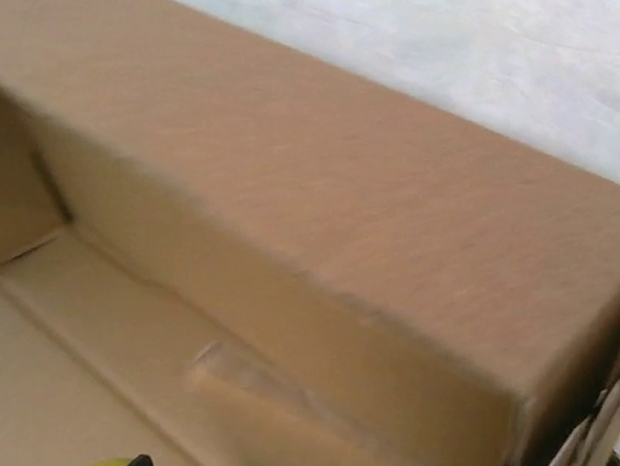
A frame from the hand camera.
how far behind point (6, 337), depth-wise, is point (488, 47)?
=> By about 4.9 centimeters.
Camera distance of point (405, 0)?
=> Maybe 38.0 centimeters.
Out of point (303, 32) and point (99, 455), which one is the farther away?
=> Point (303, 32) is deeper.
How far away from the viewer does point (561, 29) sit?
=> 33.8 centimeters, roughly.
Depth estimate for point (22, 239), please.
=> Estimated at 30.8 centimeters.
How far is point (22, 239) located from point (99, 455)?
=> Roughly 12.4 centimeters in a straight line.
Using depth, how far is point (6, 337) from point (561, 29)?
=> Around 34.9 centimeters, point to point.
